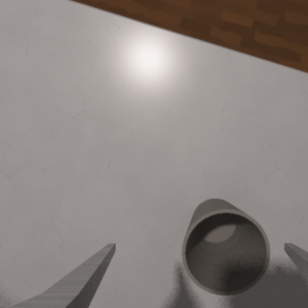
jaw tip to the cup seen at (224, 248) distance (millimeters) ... 201
